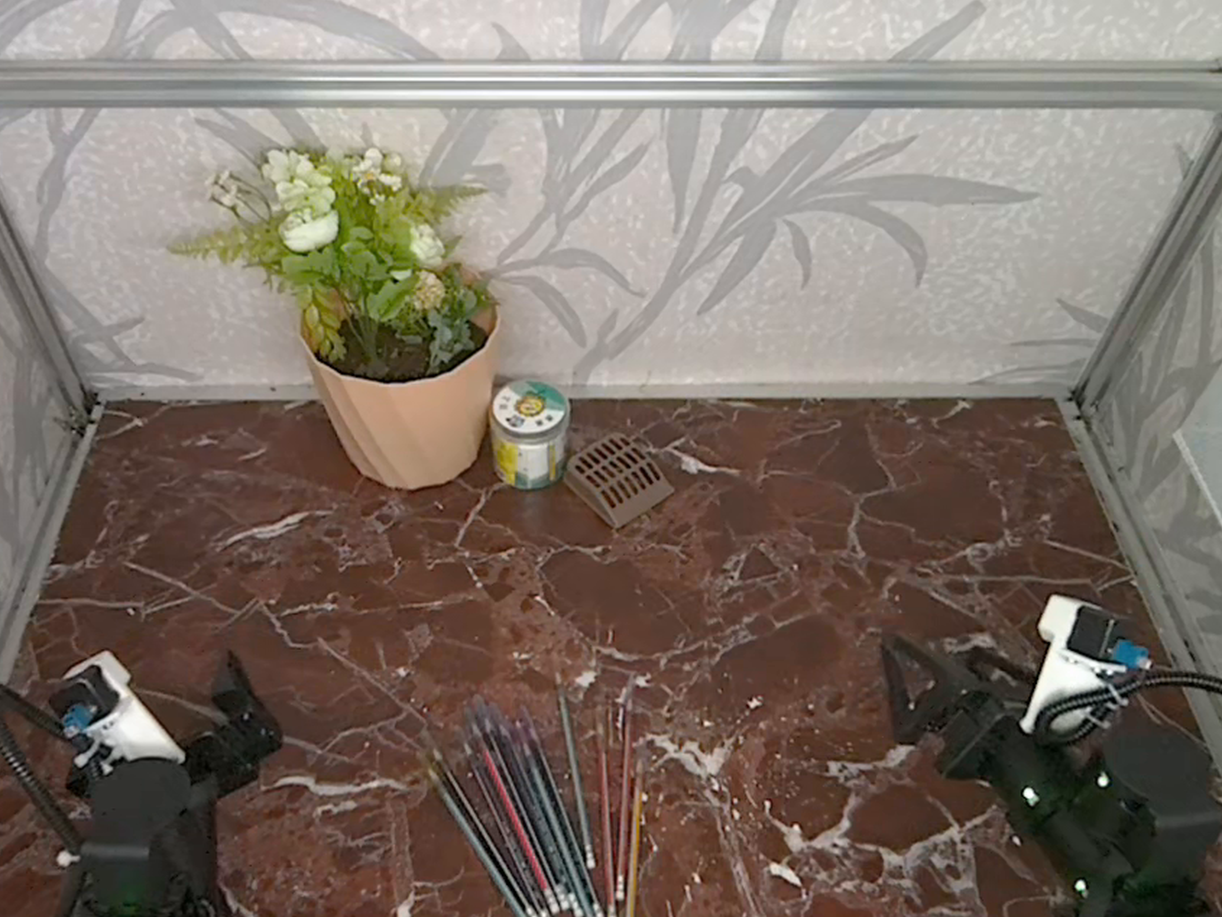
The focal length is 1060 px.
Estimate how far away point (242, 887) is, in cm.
87.5
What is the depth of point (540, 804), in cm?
91.4
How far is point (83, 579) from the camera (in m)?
1.078
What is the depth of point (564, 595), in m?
1.065
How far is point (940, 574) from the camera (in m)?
1.079
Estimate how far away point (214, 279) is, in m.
1.155
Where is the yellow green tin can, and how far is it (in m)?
(530, 418), 1.096 m
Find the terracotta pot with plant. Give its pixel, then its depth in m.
(399, 337), 1.062 m
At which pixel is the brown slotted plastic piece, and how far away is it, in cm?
(613, 478), 112.9 cm
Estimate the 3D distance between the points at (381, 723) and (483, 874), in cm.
16.9
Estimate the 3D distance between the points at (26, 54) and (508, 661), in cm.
70.2
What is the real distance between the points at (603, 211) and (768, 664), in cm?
48.4
